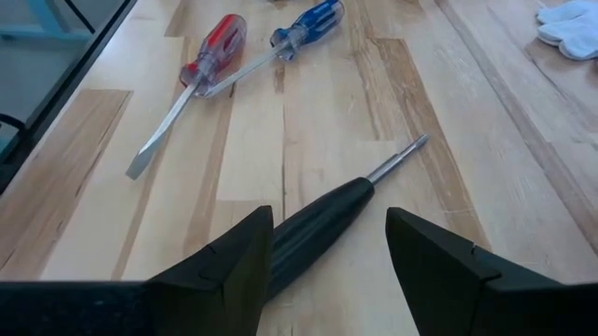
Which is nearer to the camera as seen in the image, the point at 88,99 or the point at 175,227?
the point at 175,227

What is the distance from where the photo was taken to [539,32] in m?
0.356

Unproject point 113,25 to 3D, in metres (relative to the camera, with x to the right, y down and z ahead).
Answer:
(-0.209, -0.158, 0.330)

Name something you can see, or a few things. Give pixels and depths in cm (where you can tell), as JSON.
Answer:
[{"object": "black screwdriver", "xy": [321, 219], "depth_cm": 17.3}, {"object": "clear red-handled flat screwdriver", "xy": [191, 84]}]

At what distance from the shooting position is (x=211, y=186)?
20.9 cm

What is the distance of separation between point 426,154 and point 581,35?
0.932ft

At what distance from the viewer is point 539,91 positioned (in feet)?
0.975

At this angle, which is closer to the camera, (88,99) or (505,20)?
(88,99)

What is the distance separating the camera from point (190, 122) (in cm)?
24.5

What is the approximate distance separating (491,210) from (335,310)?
5.15 inches

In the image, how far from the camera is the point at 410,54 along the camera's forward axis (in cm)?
32.5

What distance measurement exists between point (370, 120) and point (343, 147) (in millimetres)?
40

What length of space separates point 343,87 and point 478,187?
0.143m

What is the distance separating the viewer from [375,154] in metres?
0.235

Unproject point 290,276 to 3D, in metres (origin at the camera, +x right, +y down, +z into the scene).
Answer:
(-0.007, 0.056, 0.157)

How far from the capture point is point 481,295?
58 millimetres

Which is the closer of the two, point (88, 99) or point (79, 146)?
point (79, 146)

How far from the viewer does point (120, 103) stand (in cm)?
25.5
